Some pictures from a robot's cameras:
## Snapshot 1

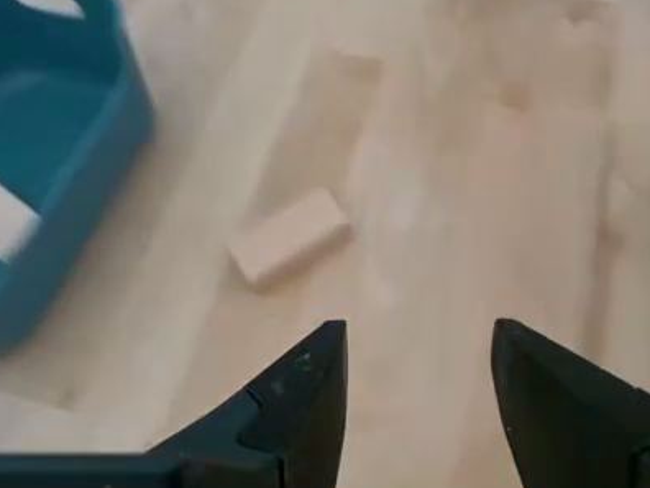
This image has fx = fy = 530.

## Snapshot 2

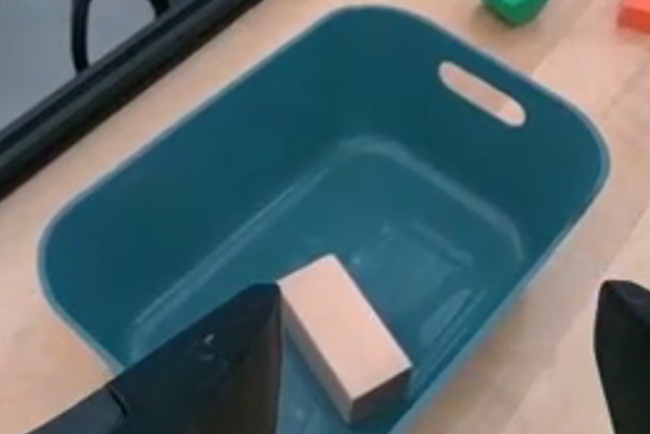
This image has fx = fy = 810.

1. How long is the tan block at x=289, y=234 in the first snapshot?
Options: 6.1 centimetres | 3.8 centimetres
6.1 centimetres
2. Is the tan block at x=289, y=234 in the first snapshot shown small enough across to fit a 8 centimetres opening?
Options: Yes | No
Yes
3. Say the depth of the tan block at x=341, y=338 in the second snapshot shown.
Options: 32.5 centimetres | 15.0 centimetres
32.5 centimetres
